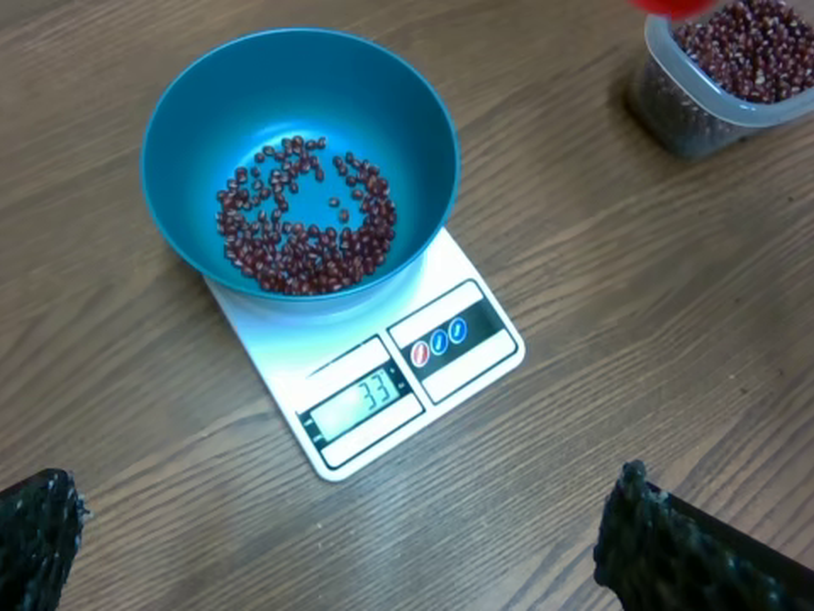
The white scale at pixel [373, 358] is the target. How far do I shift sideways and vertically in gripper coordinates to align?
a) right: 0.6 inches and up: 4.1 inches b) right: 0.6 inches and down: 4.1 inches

b

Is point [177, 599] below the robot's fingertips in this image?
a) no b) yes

b

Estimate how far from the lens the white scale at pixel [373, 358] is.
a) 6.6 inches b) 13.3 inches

b

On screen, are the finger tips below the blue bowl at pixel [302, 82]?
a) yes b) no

a

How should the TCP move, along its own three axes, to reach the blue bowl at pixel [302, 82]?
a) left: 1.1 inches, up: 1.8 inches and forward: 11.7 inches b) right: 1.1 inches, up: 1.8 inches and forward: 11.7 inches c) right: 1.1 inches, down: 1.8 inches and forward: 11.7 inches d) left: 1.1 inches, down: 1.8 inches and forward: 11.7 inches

a

